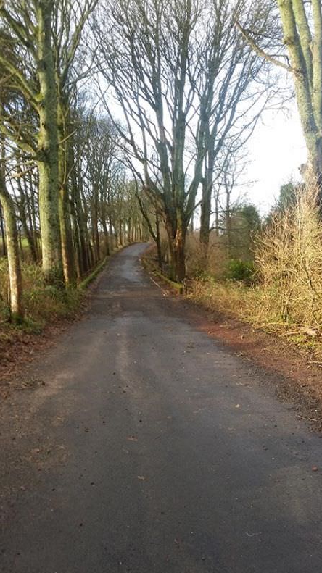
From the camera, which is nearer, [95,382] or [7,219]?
[95,382]

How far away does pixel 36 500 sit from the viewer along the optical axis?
3.46 m

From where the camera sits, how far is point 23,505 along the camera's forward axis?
338cm

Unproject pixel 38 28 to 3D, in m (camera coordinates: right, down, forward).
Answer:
(-4.05, -8.50, 13.93)

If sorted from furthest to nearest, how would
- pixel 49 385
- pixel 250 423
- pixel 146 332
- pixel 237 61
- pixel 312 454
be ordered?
pixel 237 61 > pixel 146 332 > pixel 49 385 > pixel 250 423 > pixel 312 454

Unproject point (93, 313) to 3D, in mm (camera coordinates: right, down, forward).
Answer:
(-2462, 988, 15374)

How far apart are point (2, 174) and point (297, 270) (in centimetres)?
795

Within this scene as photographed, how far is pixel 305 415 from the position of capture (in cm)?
527

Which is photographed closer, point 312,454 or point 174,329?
point 312,454

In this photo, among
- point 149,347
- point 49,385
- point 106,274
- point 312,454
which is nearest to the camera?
point 312,454

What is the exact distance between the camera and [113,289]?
24.0 meters

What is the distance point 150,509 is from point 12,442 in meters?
1.93

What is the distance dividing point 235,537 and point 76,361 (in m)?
5.64

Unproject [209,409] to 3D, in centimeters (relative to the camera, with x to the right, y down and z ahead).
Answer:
(64, 163, 554)

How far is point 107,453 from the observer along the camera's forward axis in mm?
4330

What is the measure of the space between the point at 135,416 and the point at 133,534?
7.53ft

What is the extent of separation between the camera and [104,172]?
3724 centimetres

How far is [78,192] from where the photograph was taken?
28.2 metres

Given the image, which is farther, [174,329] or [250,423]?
[174,329]

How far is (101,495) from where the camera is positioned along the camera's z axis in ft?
11.7

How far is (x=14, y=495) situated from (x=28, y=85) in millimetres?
13754

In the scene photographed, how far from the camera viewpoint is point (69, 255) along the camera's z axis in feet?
62.1

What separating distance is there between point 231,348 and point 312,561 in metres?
6.55
